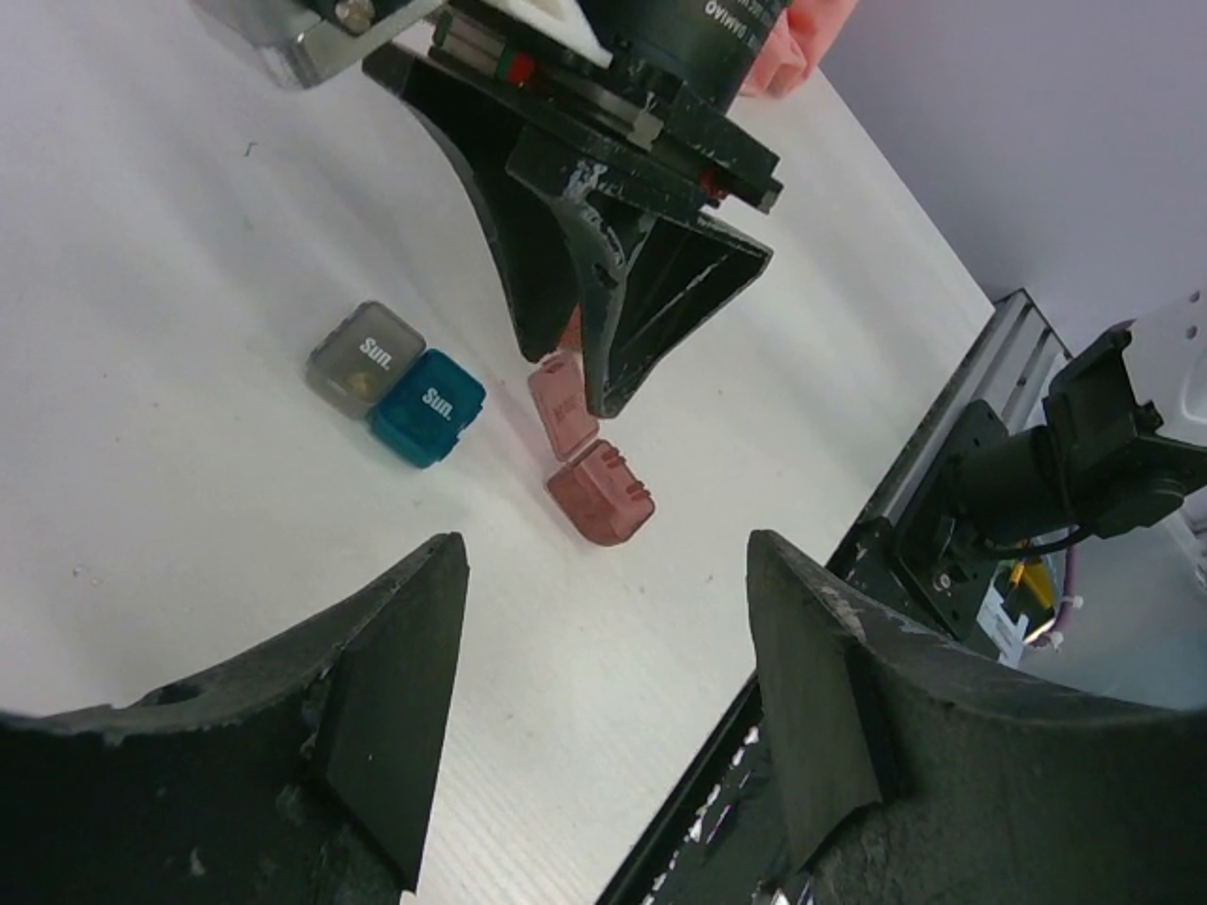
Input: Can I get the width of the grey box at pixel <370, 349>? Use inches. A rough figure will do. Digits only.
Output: 1
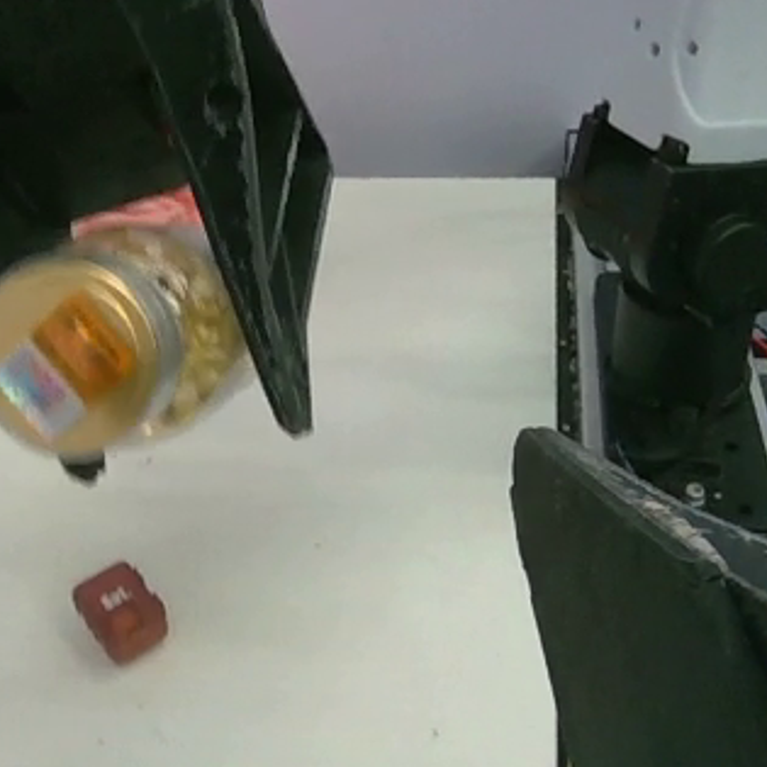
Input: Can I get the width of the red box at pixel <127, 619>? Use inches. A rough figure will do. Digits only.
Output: 1
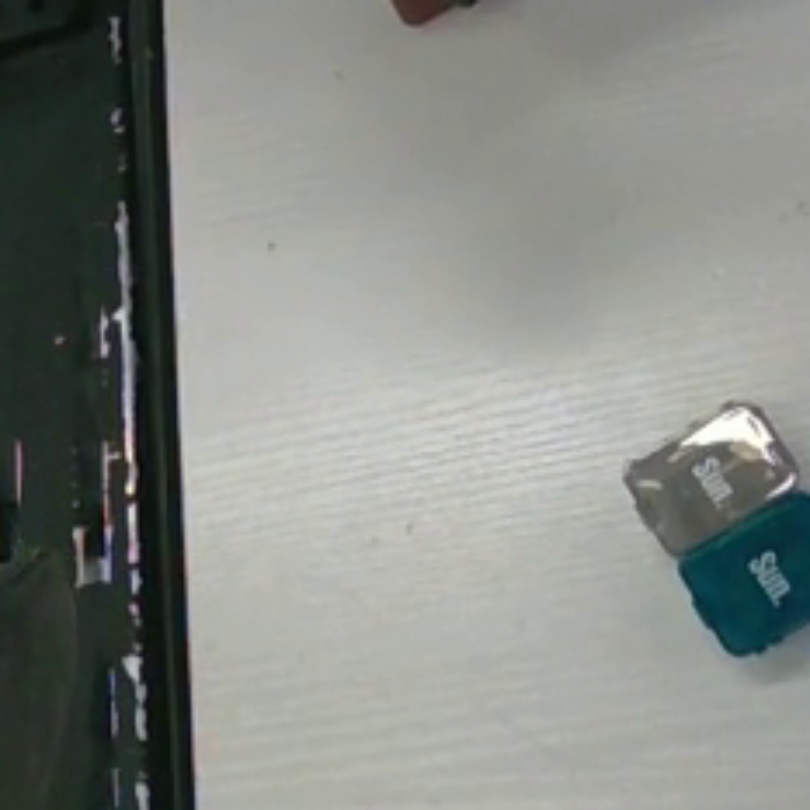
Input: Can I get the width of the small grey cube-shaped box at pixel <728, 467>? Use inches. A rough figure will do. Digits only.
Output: 1
